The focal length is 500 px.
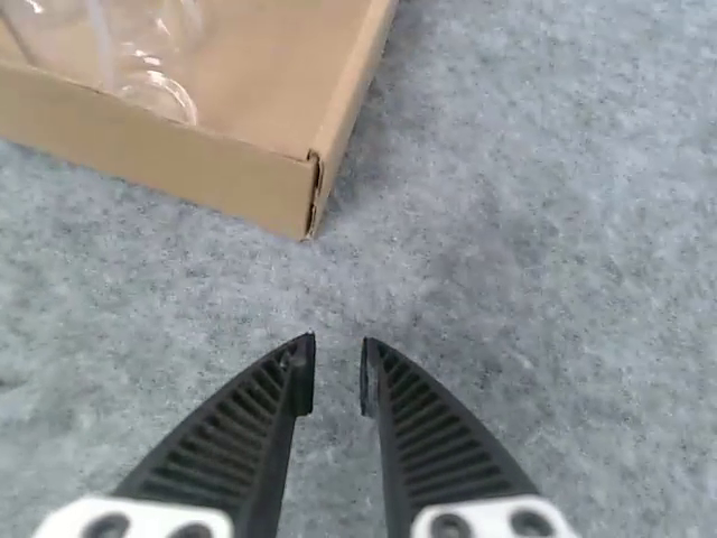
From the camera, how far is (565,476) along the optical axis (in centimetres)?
16.0

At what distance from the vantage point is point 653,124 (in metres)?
0.208

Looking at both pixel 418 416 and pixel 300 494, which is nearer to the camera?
pixel 418 416

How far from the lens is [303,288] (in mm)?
168

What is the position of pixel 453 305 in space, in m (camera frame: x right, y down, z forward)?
(0.029, 0.012, 0.172)

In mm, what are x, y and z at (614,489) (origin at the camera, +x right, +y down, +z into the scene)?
(78, 69, 161)

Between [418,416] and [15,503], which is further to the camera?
[15,503]

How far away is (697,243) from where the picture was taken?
192 mm

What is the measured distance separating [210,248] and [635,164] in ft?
0.544

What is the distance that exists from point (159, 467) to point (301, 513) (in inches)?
2.82

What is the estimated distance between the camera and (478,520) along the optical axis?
7.3cm

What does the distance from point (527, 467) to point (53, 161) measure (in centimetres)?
19.2

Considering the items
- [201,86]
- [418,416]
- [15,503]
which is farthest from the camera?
[201,86]

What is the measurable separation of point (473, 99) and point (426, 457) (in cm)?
15.3

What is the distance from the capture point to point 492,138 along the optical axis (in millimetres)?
196

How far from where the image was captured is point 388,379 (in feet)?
0.380

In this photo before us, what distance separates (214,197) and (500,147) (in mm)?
108

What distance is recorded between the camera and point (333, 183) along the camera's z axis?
181 mm

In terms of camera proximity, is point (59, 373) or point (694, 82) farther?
point (694, 82)

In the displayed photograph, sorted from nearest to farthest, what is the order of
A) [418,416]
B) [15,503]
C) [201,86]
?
1. [418,416]
2. [15,503]
3. [201,86]

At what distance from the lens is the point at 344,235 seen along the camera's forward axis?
17.5cm

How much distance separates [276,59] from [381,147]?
0.197ft

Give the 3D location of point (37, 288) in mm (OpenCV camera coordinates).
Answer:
(-108, 6, 165)
